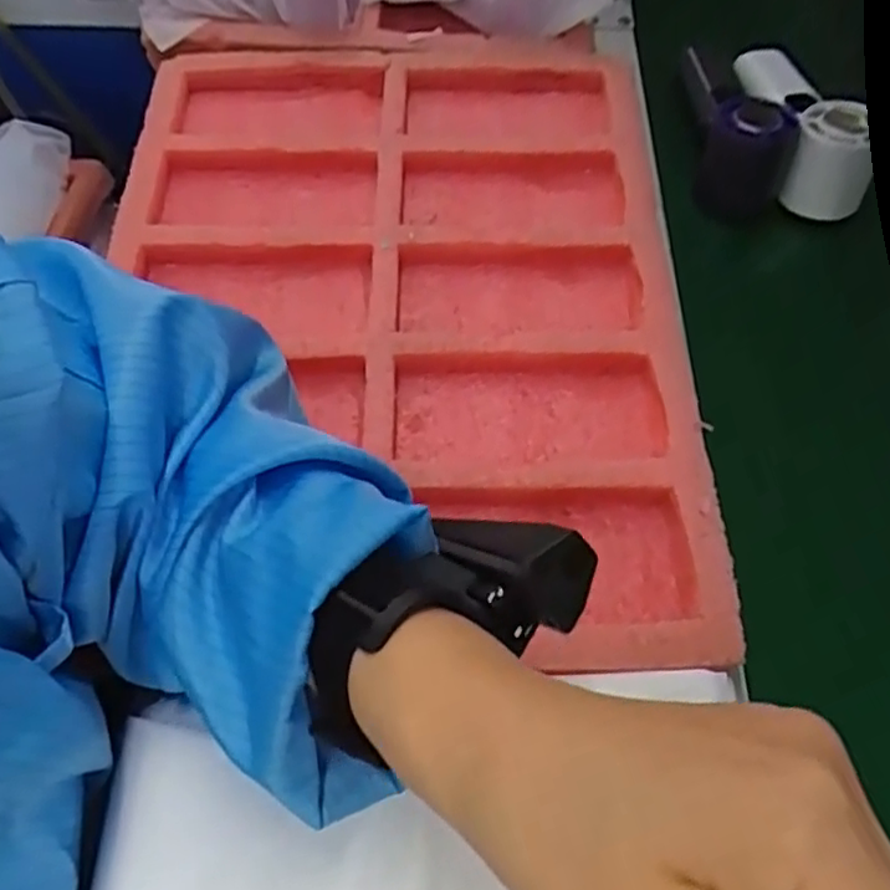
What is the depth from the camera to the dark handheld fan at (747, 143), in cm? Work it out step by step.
Opposite edges: (708, 50), (727, 221)
Physical size parallel to the image plane ≈ 11.5 cm
Size in pixels = √((727 − 708)² + (221 − 50)²) = 172 px
Focal length ≈ 770 px
Depth = focal length × physical size / size in pixels = 770 × 11.5 / 172 = 51.5 cm
